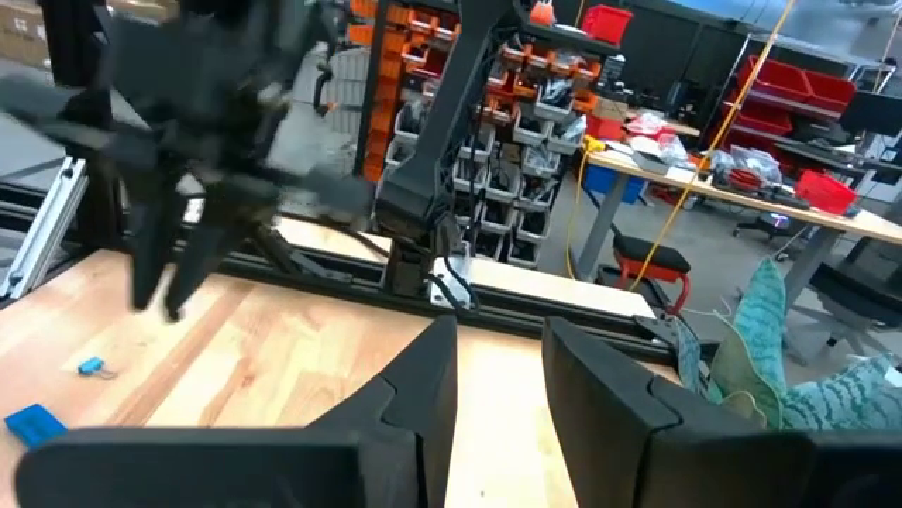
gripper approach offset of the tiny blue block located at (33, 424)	0.161 metres
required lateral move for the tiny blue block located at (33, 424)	Left
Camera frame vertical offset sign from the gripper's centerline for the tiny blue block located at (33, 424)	Down
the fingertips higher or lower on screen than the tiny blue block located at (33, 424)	Higher
